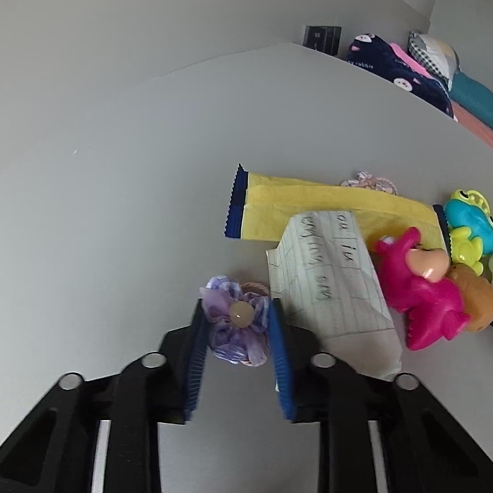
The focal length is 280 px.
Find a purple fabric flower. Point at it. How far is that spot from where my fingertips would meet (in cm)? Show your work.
Where the fingertips would meet: at (240, 320), depth: about 13.1 cm
Purple fabric flower: at (235, 344), depth: about 11.0 cm
Forward = object depth - fingertip depth = 11.0 - 13.1 = -2.1 cm
Right of the fingertips: about -0.2 cm
Down from the fingertips: about 0.5 cm
Distance = sqrt(forward^2 + right^2 + down^2) = sqrt((-2.1)^2 + (-0.2)^2 + 0.5^2) = 2.2 cm
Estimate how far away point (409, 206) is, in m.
0.14
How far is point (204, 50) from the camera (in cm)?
30.4
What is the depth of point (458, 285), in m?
0.12
